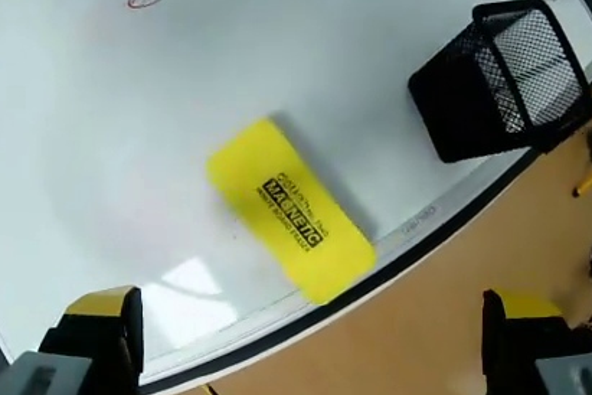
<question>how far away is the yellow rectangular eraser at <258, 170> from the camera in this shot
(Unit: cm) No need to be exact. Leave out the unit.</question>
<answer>17</answer>
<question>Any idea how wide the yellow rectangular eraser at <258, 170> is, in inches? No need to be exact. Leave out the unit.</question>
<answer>2</answer>
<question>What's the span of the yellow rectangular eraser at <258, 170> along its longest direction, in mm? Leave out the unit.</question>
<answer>110</answer>
